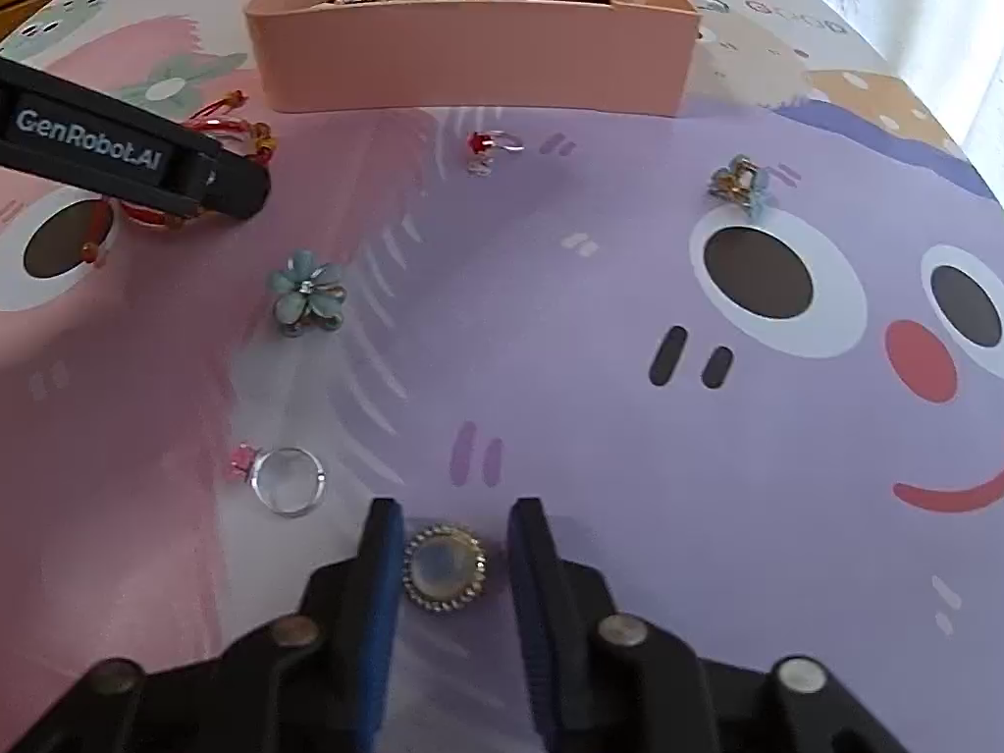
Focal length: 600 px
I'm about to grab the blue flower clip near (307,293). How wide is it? 2.0 cm
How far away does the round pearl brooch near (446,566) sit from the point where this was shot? 12.5 cm
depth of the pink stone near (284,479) 13.8 cm
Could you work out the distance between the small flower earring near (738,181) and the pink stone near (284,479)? 17.5 cm
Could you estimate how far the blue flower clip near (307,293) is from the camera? 15.6 cm
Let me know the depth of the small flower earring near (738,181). 18.9 cm
